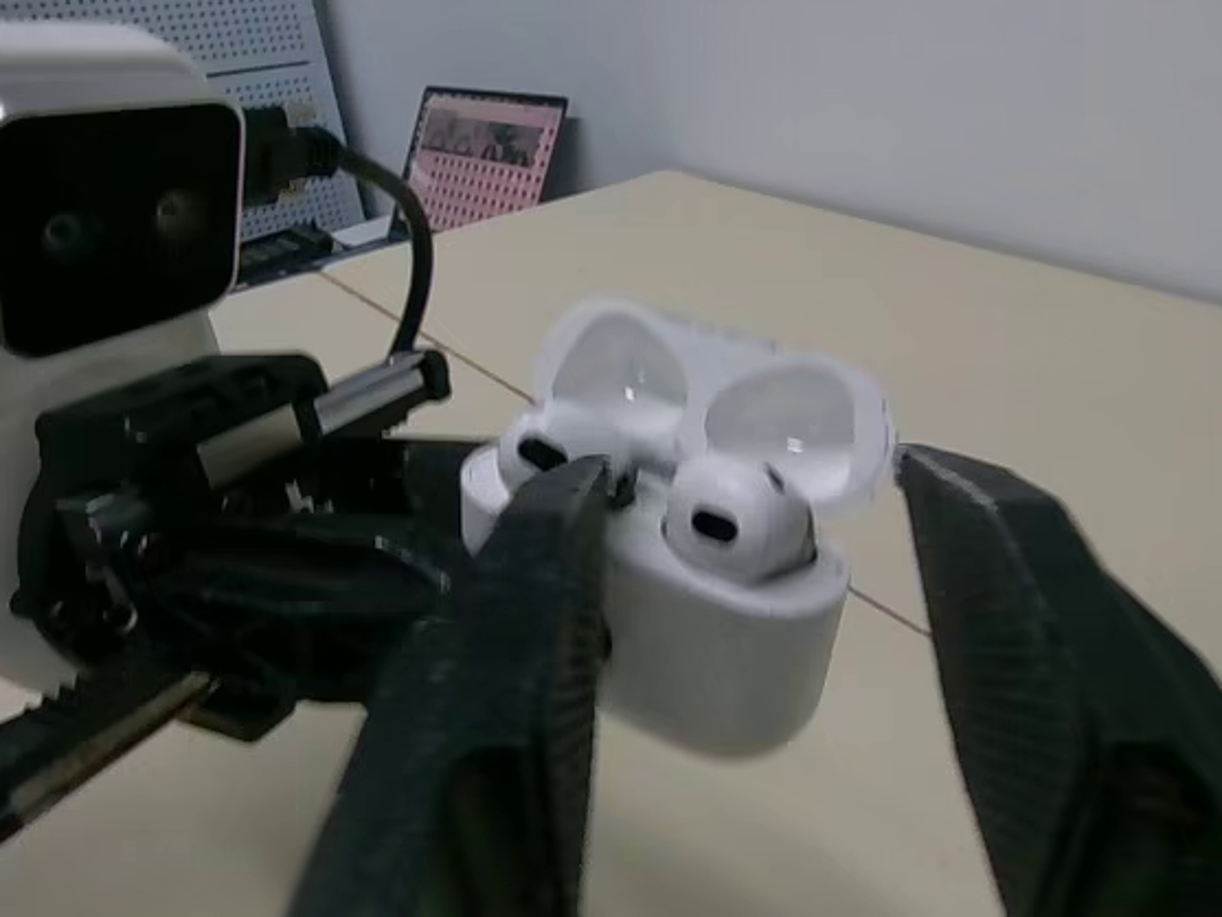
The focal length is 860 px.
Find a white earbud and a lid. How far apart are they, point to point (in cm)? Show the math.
White earbud: pixel (558, 433), depth: about 11.5 cm
Lid: pixel (694, 389), depth: about 11.5 cm
Offset across the image: about 1.9 cm
Depth offset = 11.5 - 11.5 = 0.0 cm
Distance = sqrt(offset across the image^2 + depth offset^2) = sqrt(1.9^2 + 0.0^2) = 1.9 cm
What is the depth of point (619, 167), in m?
0.912
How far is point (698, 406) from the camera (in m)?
0.113
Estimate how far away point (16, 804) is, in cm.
10.8
